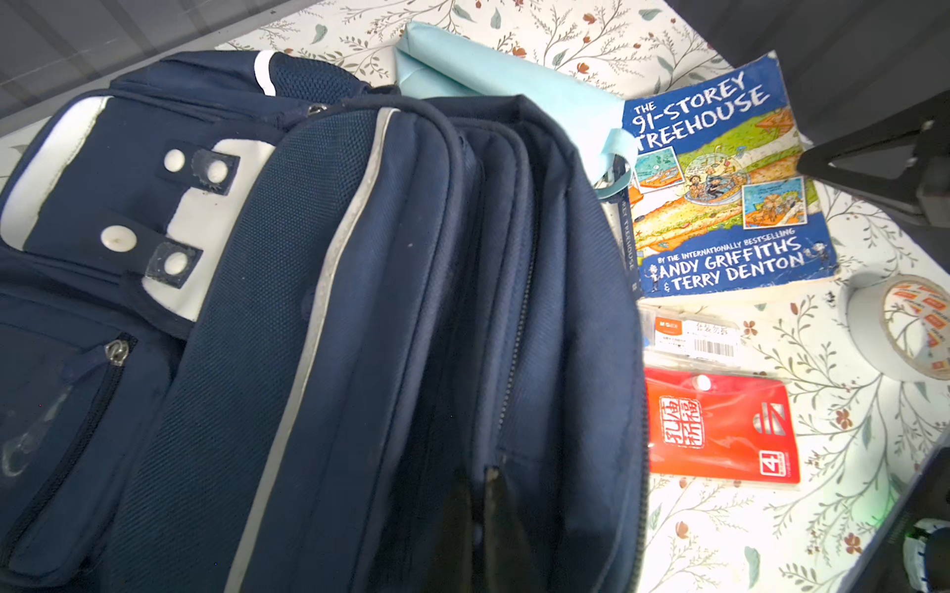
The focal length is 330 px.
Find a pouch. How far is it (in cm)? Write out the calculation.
Position in the image: (489, 77)
Opposite edges: (399, 41), (637, 155)
Apparent size = sqrt((637 - 399)^2 + (155 - 41)^2) = 264 px
Physical size ≈ 23.9 cm
Distance from the camera = focal length * physical size / apparent size = 330 * 23.9 / 264 = 29.9 cm
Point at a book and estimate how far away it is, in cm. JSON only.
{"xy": [720, 179], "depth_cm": 29.4}
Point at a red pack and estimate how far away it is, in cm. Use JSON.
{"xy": [720, 431], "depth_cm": 27.6}
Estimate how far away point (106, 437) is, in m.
0.179
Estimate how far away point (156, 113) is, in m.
0.248
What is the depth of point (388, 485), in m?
0.095
